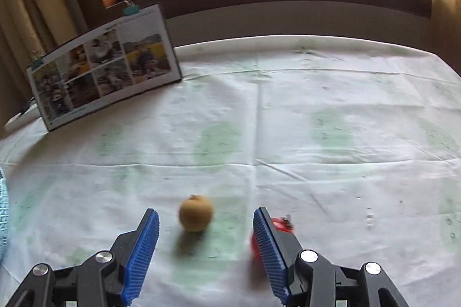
[request] Identify the one closer to the camera: the pale green-patterned cloth or the small brown round fruit seen at column 197, row 210.
[reply] The small brown round fruit
